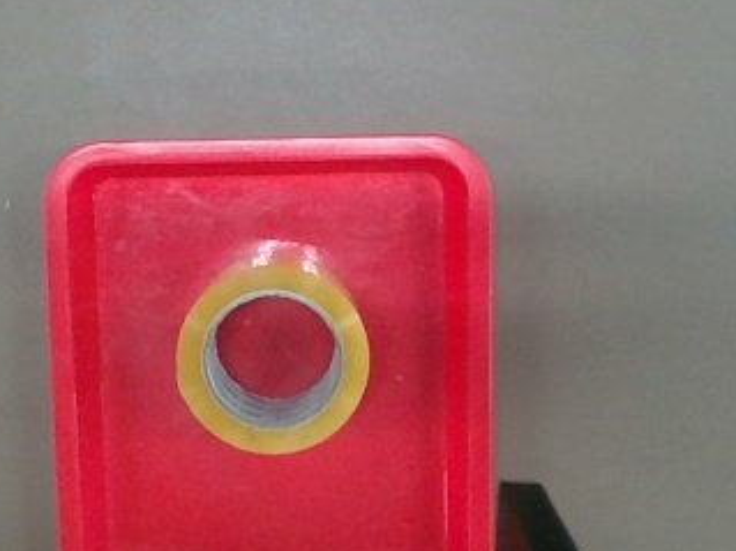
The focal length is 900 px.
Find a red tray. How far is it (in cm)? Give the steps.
Pixel: (86, 406)
Edge pixels: (53, 411), (491, 402)
Size in pixels = √((491 - 53)² + (411 - 402)²) = 438 px
True size ≈ 26.5 cm
Depth = focal length × true size / size in pixels = 900 × 26.5 / 438 = 54.5 cm
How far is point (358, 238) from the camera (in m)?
0.559
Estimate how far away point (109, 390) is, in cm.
56.7
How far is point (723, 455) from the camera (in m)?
0.568
